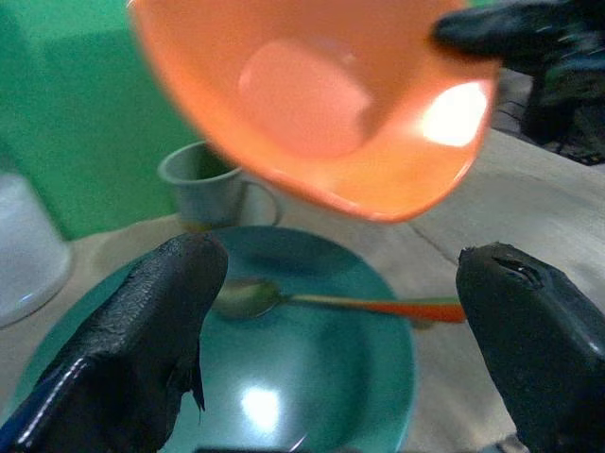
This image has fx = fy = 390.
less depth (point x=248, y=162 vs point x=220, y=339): point x=248, y=162
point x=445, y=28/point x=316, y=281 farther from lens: point x=316, y=281
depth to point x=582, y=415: 2.4 inches
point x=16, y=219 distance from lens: 11.6 inches
